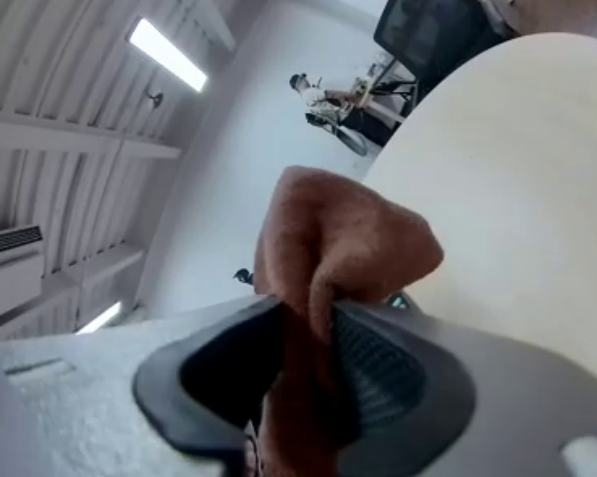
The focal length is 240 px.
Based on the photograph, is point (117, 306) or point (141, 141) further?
point (117, 306)

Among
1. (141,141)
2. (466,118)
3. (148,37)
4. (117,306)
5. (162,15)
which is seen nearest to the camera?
(466,118)

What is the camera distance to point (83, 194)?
7.380 feet

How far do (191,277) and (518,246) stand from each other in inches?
165.05

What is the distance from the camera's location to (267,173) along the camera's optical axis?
132.45 inches

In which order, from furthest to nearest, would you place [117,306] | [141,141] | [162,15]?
1. [117,306]
2. [141,141]
3. [162,15]

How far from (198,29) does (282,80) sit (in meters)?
1.352

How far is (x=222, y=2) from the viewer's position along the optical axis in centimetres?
226.1

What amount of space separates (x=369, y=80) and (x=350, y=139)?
754 mm

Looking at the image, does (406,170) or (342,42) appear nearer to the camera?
(406,170)

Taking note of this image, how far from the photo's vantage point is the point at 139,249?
3.694 meters

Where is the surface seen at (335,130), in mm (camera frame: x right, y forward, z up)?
(431, 2593, 1233)

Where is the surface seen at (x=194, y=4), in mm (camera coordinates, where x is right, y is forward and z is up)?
(-1157, 1716, 2393)

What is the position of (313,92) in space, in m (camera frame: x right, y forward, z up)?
(0.156, 2.358, 1.585)

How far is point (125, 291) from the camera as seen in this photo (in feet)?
12.820

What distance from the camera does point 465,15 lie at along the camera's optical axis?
597mm

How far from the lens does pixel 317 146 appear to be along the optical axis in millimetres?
3221

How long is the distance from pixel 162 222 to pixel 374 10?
15.047 ft

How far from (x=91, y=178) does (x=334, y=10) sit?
4.013 metres

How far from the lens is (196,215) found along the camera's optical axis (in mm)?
3593

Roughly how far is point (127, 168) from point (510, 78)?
3710 millimetres

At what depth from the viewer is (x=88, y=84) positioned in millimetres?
1515

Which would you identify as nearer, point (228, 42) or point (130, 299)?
point (228, 42)
